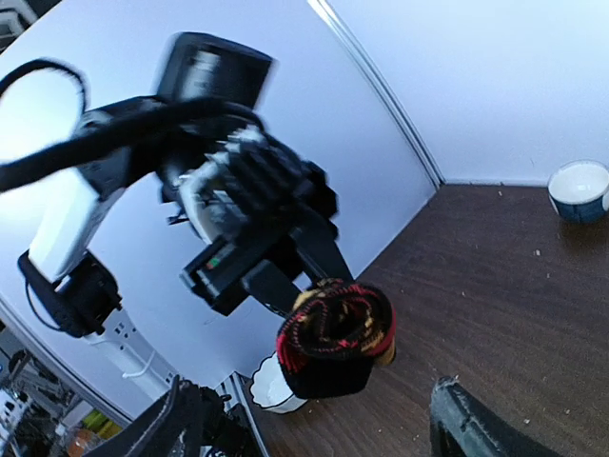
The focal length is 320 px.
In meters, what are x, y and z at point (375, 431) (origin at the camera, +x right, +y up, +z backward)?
(0.091, -0.282, -0.376)

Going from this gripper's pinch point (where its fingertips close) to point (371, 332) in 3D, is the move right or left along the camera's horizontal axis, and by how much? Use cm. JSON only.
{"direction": "right", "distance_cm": 2.6}

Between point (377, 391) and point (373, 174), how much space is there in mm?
520

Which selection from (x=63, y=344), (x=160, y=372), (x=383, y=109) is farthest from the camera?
(x=383, y=109)

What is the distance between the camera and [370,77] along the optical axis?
0.746 meters

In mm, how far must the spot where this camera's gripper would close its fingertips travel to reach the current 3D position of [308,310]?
47

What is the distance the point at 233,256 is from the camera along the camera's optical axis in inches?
6.55

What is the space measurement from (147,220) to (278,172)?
52.9 cm

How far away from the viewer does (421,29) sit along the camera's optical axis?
53.9 centimetres

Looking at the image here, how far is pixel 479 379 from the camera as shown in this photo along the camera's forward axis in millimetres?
343

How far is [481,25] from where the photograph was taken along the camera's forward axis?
1.403 feet

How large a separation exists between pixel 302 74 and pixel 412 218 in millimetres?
435

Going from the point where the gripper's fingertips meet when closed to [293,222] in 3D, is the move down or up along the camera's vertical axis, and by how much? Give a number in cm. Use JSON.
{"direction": "up", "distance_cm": 5.7}

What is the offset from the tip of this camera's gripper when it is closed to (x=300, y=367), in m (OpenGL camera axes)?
(-0.006, -0.007, -0.041)

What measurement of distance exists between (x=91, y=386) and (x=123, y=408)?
0.314 ft

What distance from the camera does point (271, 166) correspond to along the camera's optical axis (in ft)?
0.597

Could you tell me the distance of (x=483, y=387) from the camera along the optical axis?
0.329 meters

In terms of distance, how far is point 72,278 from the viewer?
1.049 feet

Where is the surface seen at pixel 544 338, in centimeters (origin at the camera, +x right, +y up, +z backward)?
(30.0, -14.2, -31.8)

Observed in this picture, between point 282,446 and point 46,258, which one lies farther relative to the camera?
point 282,446

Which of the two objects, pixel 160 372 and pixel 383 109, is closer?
pixel 160 372

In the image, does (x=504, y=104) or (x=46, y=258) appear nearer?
(x=46, y=258)

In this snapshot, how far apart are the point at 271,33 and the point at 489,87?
48.6 centimetres

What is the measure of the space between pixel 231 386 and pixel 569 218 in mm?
749

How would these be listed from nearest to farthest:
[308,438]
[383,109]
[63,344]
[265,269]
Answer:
[265,269]
[308,438]
[63,344]
[383,109]

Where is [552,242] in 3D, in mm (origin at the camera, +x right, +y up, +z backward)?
(392, -25, -418)

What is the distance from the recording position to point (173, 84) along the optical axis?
7.37 inches
